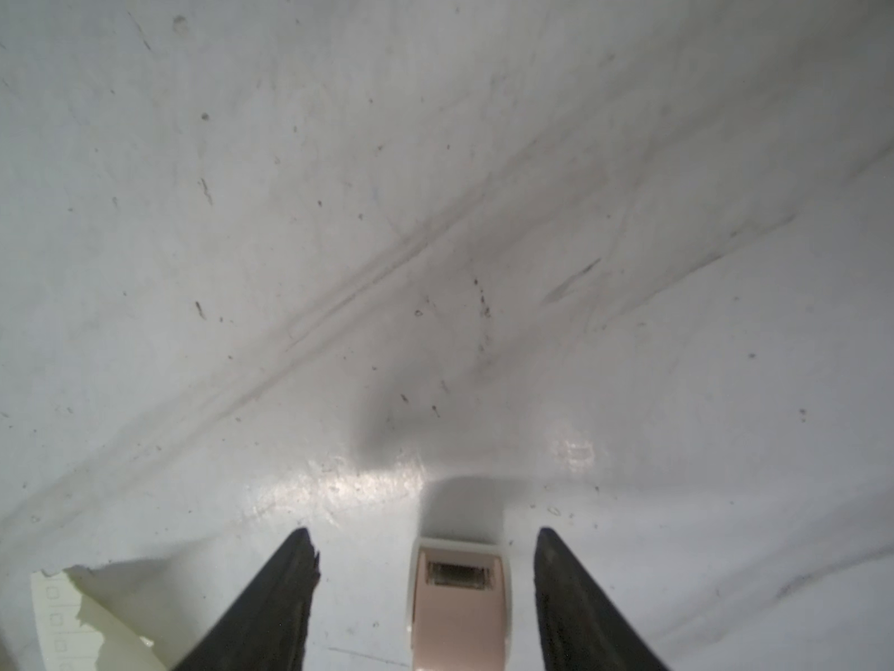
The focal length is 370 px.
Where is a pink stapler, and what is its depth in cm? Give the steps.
Location: (457, 603)
Edges: (412, 604), (508, 604)
Span in pixels = 508 - 412 = 96 px
Real span ≈ 2.5 cm
Depth = focal length * real span / span in pixels = 370 * 2.5 / 96 = 9.6 cm
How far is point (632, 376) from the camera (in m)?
0.103
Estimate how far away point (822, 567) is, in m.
0.107
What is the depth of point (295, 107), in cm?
9.8
